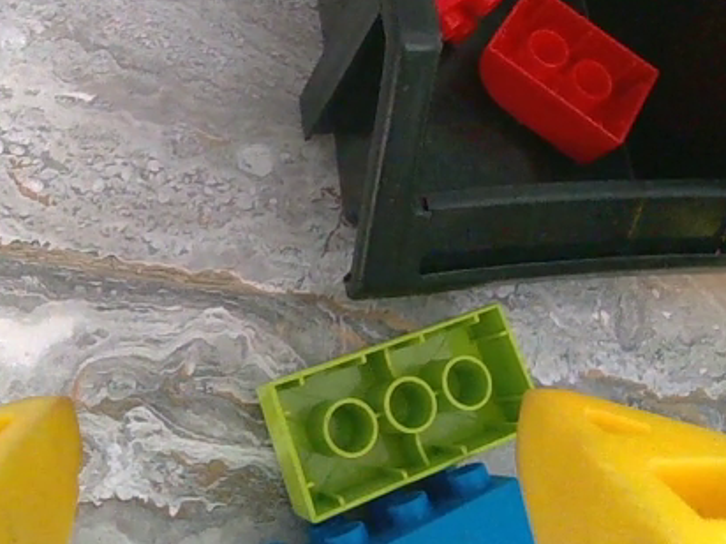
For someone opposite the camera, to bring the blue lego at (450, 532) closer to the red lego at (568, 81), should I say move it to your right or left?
left
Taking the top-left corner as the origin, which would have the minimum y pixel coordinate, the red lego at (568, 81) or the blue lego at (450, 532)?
the red lego
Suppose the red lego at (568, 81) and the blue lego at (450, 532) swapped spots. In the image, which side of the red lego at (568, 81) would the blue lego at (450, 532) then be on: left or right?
right
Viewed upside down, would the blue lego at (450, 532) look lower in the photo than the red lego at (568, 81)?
no
